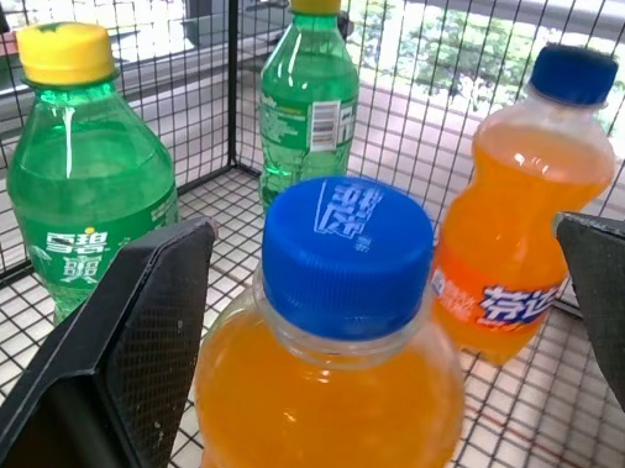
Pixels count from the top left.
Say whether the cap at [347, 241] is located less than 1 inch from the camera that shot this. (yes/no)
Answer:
No
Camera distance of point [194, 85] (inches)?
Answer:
About 18 inches
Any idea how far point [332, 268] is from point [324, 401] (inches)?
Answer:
About 1 inch
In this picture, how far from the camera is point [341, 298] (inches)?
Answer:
About 3 inches
